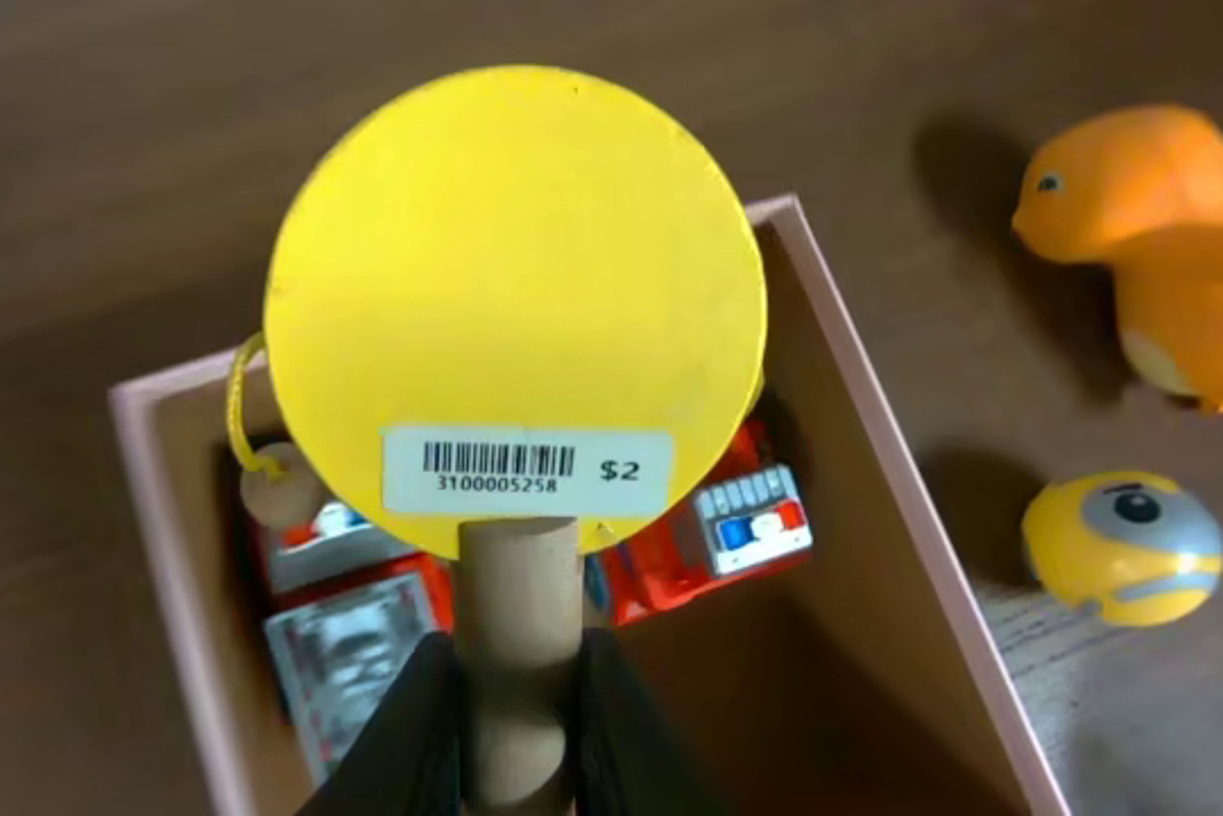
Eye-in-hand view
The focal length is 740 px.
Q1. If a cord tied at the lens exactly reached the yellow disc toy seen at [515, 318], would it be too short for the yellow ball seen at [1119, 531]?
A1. Yes

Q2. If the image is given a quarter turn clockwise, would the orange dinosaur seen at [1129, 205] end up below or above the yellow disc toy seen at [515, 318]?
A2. Below

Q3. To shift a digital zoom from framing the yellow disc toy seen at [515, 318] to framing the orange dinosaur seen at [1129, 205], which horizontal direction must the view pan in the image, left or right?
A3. Right

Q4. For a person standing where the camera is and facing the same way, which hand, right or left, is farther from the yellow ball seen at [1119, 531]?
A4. Left

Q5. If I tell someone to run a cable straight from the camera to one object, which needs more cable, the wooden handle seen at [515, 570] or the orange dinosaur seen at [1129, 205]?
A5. The orange dinosaur

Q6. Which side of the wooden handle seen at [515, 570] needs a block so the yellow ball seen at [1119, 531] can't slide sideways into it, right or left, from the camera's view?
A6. Right

